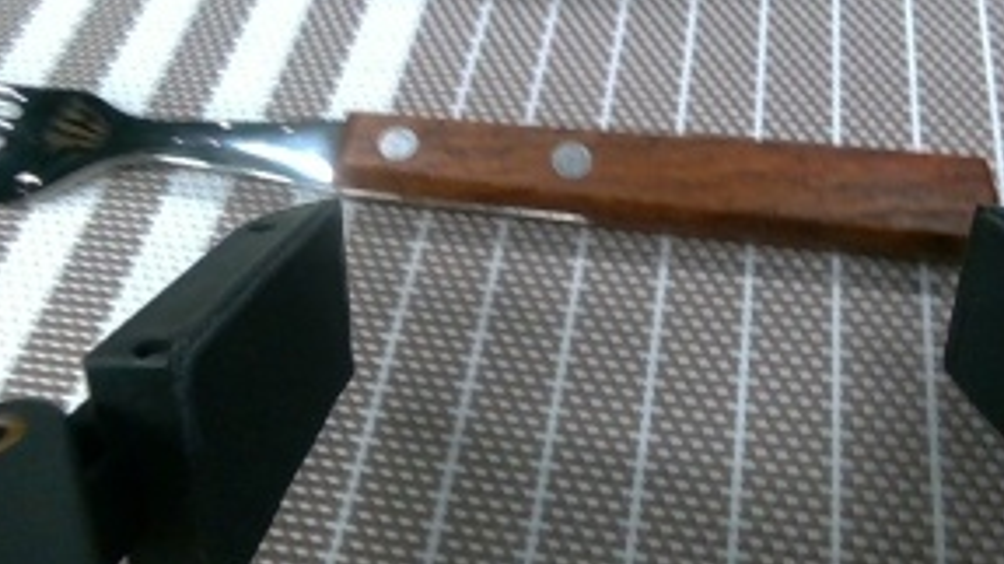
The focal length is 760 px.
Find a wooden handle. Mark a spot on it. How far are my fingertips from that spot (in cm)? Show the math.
Where the fingertips would meet: at (632, 253), depth ≈ 11.2 cm
Wooden handle: at (781, 194), depth ≈ 10.8 cm
Forward = object depth - fingertip depth = 10.8 - 11.2 = -0.4 cm
Right of the fingertips ≈ 2.1 cm
Down from the fingertips ≈ -0.9 cm
Distance = √(forward² + right² + down²) = √((-0.4)² + 2.1² + (-0.9)²) = 2.3 cm
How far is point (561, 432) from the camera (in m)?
0.10
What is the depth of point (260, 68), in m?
0.14
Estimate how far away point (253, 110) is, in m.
0.14
